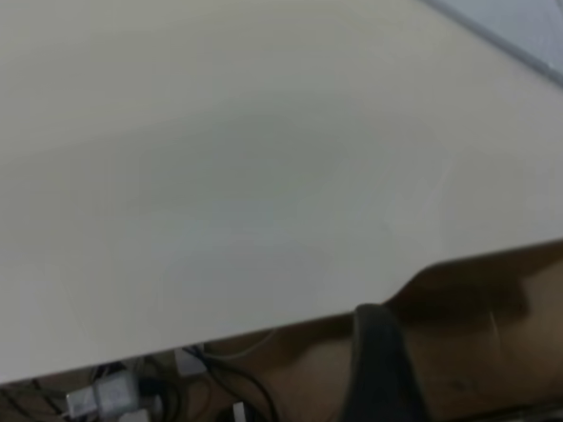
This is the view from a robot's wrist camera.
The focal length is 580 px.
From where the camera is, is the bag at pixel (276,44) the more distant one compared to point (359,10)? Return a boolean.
I don't see the bag anywhere in the frame.
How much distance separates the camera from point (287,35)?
519 mm
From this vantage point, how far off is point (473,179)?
482 mm
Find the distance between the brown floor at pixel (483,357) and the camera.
1340 mm
